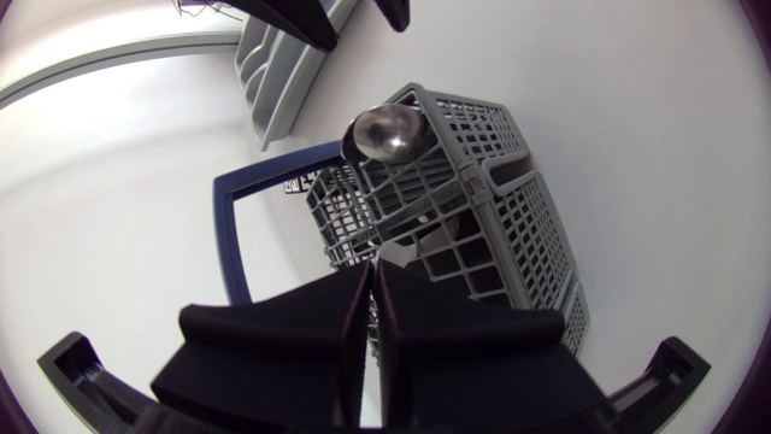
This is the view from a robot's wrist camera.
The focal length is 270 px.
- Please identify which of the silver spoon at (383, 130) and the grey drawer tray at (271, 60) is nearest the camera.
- the silver spoon
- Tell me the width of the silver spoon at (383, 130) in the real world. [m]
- roughly 0.036 m
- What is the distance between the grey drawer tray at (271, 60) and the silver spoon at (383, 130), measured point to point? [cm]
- roughly 37.5 cm
